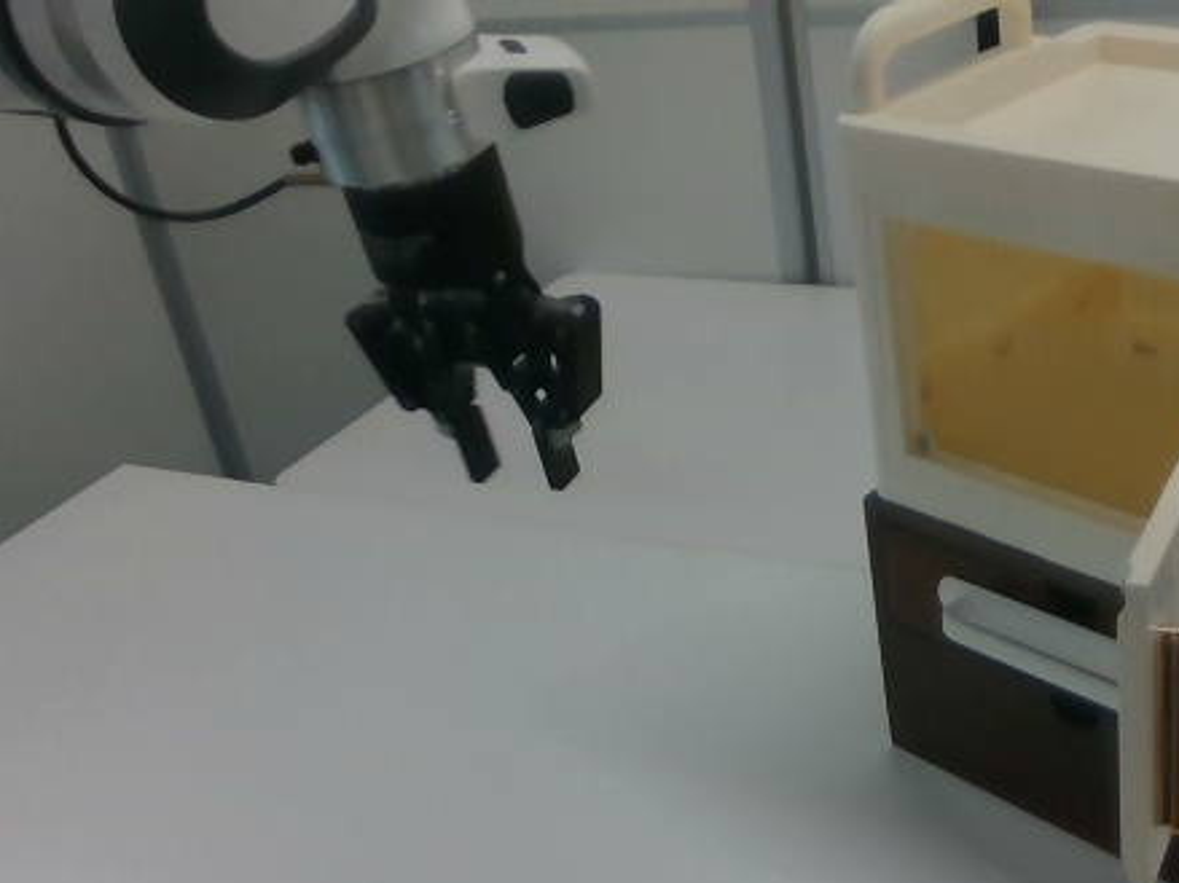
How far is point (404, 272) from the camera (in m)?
0.76
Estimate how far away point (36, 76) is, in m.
0.66
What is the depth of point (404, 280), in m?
0.77
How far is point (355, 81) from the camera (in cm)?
70.0
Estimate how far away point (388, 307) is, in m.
0.83
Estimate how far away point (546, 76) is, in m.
0.73
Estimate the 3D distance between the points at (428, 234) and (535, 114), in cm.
7.4
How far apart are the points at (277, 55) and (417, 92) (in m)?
0.09
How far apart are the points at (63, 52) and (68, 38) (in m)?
0.01
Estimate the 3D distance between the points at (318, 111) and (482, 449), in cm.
20.8
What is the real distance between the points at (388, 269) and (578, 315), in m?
0.09
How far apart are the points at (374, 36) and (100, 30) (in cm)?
11.7
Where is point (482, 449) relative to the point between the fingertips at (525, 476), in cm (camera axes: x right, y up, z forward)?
-2.3, 1.5, 0.3
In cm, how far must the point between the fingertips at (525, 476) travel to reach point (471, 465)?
2.9
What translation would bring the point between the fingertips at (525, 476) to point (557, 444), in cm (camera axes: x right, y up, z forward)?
2.2, 1.3, -3.4
